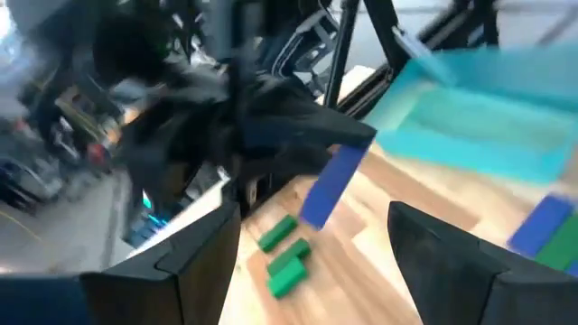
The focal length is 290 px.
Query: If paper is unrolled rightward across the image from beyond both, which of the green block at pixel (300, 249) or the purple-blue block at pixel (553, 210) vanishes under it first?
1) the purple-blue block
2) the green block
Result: 2
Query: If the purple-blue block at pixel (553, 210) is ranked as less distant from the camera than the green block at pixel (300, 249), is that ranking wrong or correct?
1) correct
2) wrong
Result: 1
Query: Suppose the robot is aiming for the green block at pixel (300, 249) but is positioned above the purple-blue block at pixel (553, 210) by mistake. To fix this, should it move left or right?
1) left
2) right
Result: 1
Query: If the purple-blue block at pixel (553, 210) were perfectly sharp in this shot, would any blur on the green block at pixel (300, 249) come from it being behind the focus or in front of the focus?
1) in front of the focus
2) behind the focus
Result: 2
